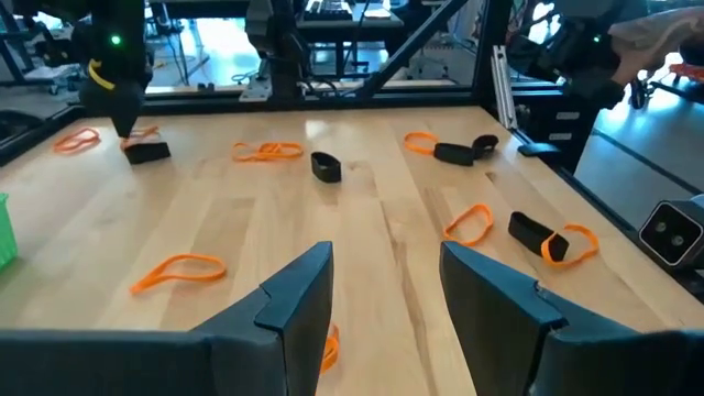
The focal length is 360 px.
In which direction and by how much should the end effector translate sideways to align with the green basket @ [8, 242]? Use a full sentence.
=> Centering the tool tip on the green basket calls for a sideways translation of 31.9 centimetres left.
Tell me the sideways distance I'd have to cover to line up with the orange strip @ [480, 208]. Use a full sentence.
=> The lateral shift required before the jaws line up with the orange strip @ [480, 208] is 12.5 centimetres right.
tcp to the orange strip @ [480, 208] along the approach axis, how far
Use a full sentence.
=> Only counting the approach direction, the orange strip @ [480, 208] is forward of the fingertip plane by 26.5 centimetres.
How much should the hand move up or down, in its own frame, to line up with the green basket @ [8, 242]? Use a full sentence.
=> The up/down move of the end effector in its own frame that lines it up with the green basket @ [8, 242] is 8.6 centimetres down.
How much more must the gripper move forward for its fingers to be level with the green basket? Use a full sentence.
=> Moving straight along its axis, the tool tip reaches the level of the green basket after 18.5 centimetres.
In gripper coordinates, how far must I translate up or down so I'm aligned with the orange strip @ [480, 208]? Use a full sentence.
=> The gripper's vertical error to the orange strip @ [480, 208], expressed in its own frame, is 8.4 centimetres down.
